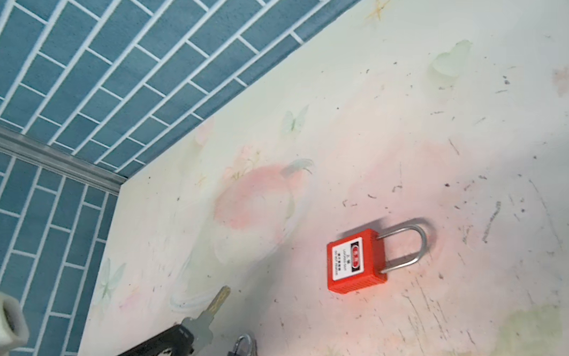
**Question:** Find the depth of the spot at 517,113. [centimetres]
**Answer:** about 24.2 centimetres

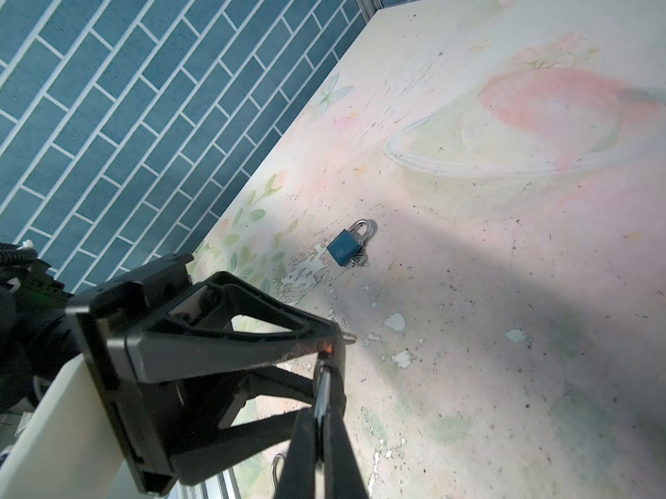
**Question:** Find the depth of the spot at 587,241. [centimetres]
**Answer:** about 23.7 centimetres

